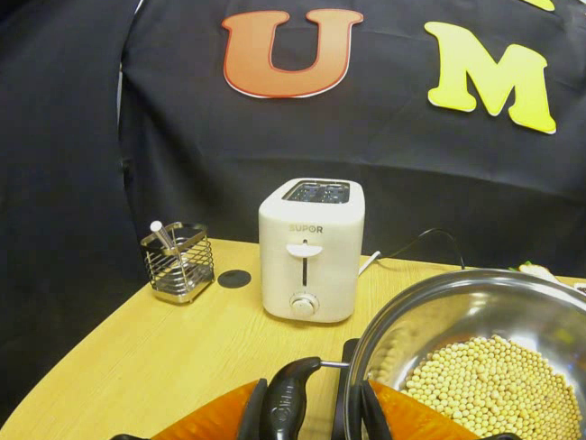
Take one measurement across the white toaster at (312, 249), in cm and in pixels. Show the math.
True size ~ 10.7 cm
Endpoints: (260, 245), (359, 253)
Size in the image = sqrt((359 - 260)**2 + (253 - 245)**2) = 99 px
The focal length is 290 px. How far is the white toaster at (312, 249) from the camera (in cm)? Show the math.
Distance from the camera = focal length * true size / size in the image = 290 * 10.7 / 99 = 31.3 cm
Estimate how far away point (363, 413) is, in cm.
11.2
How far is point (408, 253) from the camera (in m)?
0.58
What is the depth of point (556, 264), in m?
0.57
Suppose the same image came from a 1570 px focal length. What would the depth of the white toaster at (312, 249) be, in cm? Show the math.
Distance from the camera = focal length * true size / size in the image = 1570 * 10.7 / 99 = 169.7 cm
